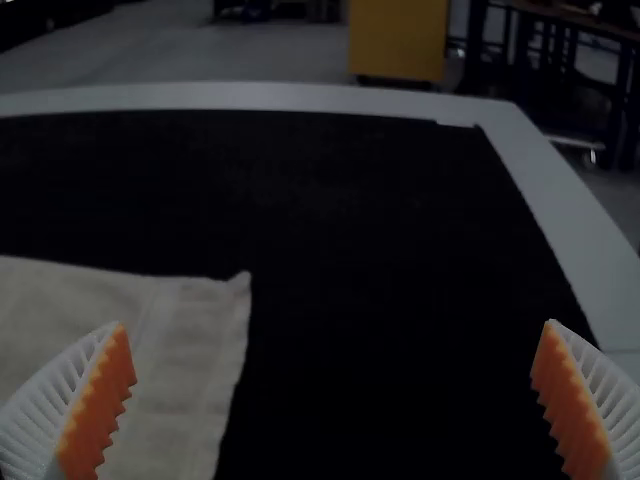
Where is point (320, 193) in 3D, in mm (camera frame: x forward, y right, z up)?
(626, -8, 66)

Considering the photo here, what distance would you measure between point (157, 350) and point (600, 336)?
363mm

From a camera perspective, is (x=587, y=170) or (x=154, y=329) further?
(x=587, y=170)

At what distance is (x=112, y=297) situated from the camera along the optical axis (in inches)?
16.78

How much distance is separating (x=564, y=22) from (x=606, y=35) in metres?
0.278

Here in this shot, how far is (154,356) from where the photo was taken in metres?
0.373

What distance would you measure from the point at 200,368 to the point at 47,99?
0.974 meters

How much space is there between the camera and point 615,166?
329.8cm

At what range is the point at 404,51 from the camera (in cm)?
398.4

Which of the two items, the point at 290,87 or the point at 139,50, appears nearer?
the point at 290,87

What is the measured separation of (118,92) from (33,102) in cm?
21.5

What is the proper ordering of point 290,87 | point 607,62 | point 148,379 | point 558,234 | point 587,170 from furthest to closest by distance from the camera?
point 607,62 → point 587,170 → point 290,87 → point 558,234 → point 148,379

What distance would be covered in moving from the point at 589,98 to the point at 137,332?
4509mm

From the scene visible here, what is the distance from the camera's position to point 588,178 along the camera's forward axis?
119.46 inches

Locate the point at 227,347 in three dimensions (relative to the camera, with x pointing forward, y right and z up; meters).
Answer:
(0.389, -0.072, -0.069)

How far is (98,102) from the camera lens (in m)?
1.007

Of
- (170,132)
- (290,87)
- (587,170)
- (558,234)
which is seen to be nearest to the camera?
(558,234)

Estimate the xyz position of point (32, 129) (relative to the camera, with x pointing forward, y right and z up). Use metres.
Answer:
(0.827, -0.527, 0.219)

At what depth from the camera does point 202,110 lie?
91.2 cm

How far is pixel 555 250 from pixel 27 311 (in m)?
0.524

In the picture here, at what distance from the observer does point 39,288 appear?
0.427 meters

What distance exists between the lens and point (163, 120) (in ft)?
2.796

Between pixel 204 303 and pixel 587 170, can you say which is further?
pixel 587 170
